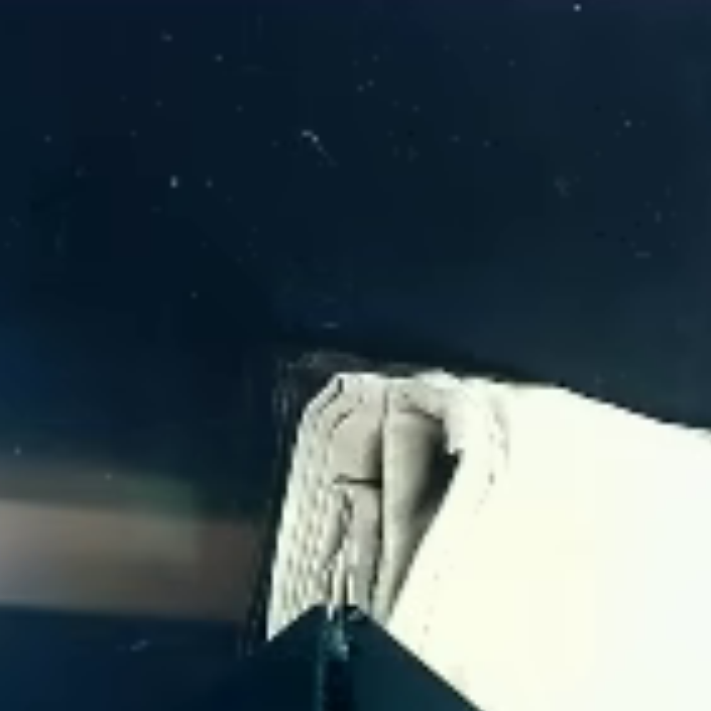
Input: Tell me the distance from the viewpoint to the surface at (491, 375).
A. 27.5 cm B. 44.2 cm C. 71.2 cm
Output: B. 44.2 cm
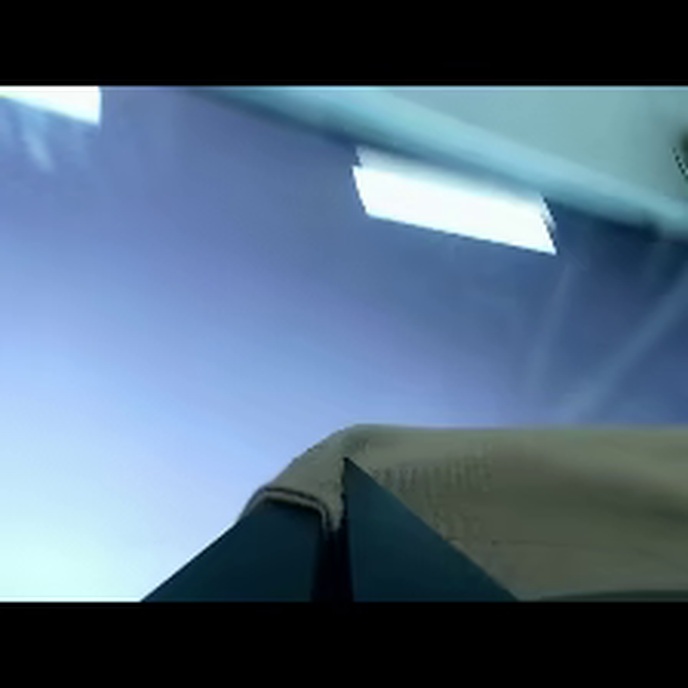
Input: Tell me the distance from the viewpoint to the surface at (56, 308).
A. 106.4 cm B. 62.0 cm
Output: B. 62.0 cm
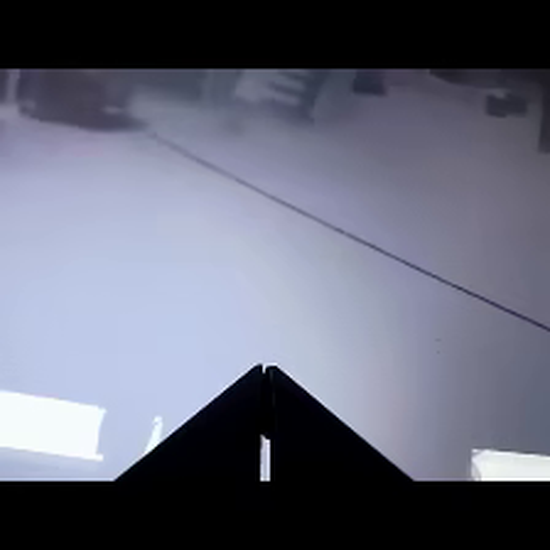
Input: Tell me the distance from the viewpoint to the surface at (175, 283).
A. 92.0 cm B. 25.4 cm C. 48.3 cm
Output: C. 48.3 cm
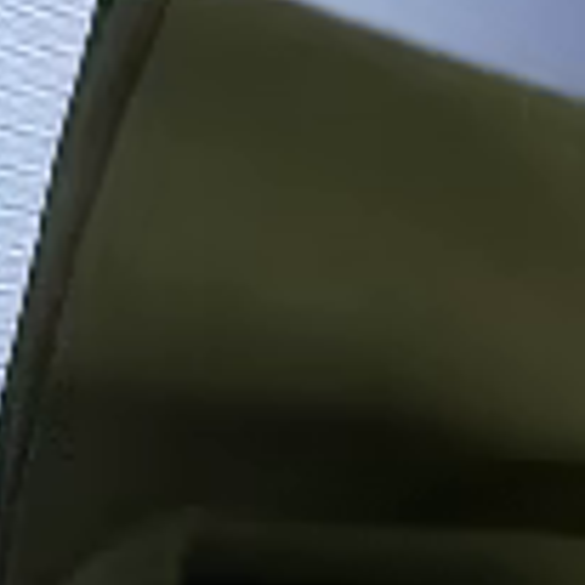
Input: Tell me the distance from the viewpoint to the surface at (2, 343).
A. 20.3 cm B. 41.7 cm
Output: A. 20.3 cm
